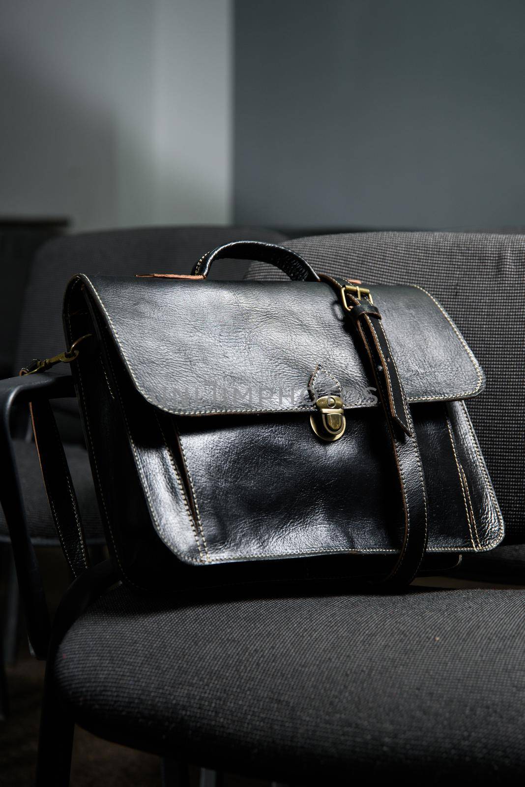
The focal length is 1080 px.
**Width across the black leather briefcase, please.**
Approximately 37.1 centimetres

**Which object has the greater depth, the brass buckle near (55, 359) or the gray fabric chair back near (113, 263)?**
The gray fabric chair back

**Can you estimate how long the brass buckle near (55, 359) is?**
Approximately 7.4 centimetres

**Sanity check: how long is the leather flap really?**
Approximately 32.5 centimetres

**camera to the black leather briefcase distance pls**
Approximately 94.2 centimetres

